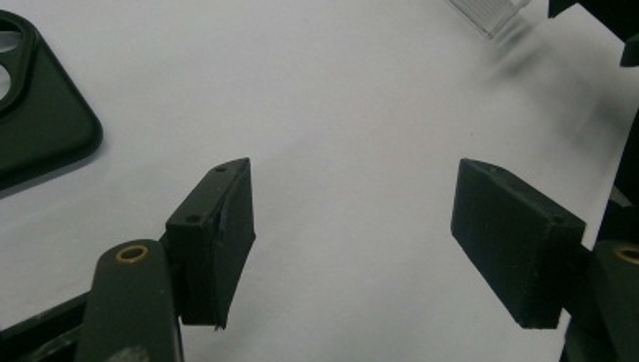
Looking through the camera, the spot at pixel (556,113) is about 31.2 centimeters away.
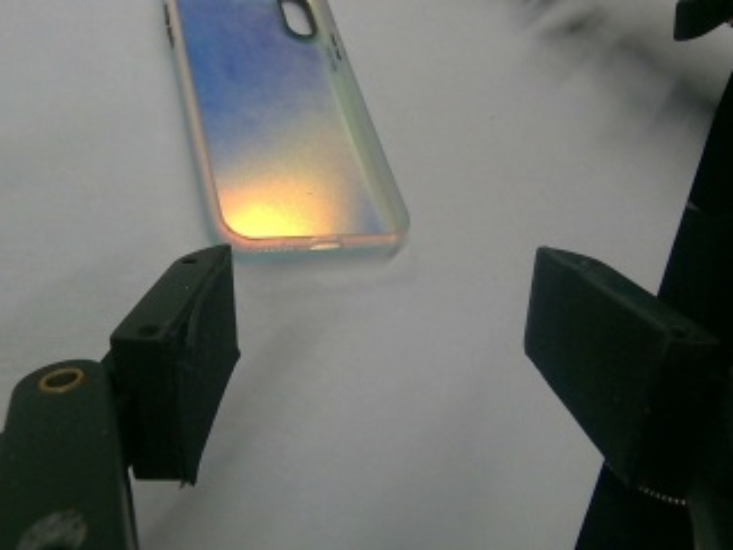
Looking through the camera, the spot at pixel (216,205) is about 16.9 centimeters away.
